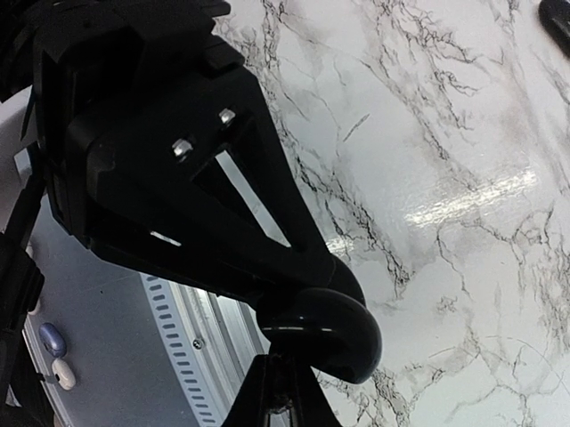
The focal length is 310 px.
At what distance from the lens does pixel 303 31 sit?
9.07 inches

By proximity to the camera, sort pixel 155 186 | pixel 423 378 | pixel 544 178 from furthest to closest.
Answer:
pixel 423 378
pixel 544 178
pixel 155 186

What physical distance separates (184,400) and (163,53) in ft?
1.131

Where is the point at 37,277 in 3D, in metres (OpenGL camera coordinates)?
(-0.068, -0.019, -0.067)

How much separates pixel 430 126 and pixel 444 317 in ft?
0.465

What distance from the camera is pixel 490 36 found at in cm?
17.6

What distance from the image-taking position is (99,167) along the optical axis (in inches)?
2.40

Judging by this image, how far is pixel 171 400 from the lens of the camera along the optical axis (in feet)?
0.973

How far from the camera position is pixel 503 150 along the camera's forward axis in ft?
0.591

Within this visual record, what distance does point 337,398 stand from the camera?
0.744 feet

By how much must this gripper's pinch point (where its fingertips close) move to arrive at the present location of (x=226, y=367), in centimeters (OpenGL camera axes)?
(-5.0, -9.9, -17.3)

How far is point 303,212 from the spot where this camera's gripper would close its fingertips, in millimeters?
53

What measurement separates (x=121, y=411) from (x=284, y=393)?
41.3 cm

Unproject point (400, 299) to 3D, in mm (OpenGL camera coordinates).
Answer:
(91, -65, -210)

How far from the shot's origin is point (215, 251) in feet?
0.273

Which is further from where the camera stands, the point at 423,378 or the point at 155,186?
the point at 423,378

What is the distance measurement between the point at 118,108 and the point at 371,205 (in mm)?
187

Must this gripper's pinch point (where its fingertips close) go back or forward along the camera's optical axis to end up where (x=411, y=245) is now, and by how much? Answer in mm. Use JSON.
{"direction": "forward", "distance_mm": 113}

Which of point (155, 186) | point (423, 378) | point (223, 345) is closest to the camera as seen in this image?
point (155, 186)

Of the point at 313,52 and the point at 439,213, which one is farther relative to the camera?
the point at 313,52

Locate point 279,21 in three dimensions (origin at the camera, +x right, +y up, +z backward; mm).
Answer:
(1, 168, -237)

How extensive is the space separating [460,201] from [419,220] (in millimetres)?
34

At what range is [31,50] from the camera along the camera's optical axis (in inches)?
2.81

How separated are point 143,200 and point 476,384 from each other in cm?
26.8

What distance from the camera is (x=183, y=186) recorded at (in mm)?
73

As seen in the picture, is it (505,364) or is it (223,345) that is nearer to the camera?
(505,364)

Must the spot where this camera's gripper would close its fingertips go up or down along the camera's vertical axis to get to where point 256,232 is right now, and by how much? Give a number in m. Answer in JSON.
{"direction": "up", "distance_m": 0.046}
